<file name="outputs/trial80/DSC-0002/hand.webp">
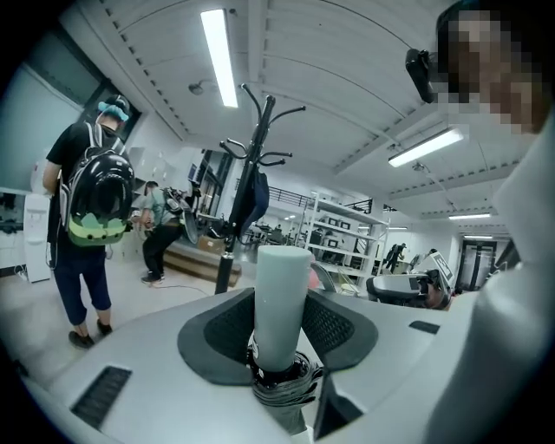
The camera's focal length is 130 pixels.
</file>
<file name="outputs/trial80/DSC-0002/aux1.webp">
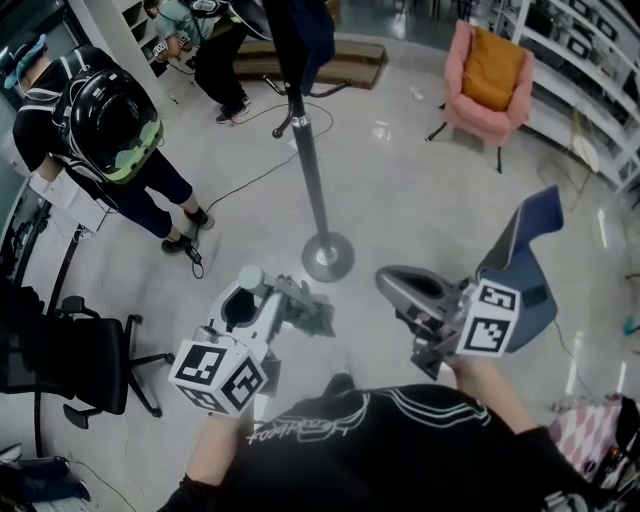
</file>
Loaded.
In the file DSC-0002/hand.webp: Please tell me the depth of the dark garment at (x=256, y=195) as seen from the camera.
About 0.48 m.

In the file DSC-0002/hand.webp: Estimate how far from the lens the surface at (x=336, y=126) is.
About 1.67 m.

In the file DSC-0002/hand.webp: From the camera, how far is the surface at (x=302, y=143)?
About 2.37 m.

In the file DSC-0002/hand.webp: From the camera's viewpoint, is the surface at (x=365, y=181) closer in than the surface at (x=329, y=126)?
Nope.

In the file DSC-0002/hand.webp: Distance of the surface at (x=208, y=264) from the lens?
About 2.28 m.

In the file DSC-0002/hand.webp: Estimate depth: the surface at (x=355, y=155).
About 2.15 m.

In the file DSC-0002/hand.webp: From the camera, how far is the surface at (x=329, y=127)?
About 1.73 m.

